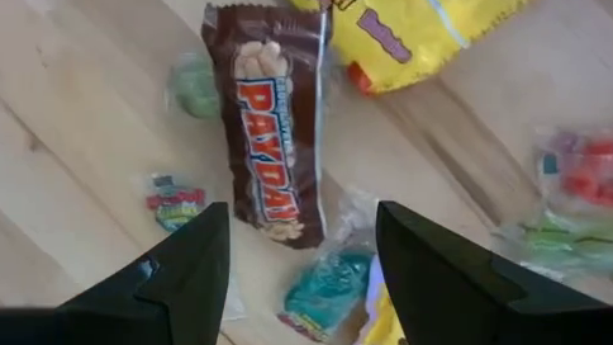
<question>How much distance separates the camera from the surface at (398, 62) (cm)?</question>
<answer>15.3 centimeters</answer>
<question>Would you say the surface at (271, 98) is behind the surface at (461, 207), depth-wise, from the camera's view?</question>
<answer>no</answer>
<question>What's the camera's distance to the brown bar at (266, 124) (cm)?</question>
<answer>13.5 centimeters</answer>
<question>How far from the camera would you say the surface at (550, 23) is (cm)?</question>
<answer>15.1 centimeters</answer>
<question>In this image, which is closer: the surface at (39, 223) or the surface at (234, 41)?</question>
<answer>the surface at (234, 41)</answer>
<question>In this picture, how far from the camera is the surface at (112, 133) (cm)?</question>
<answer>17.7 centimeters</answer>
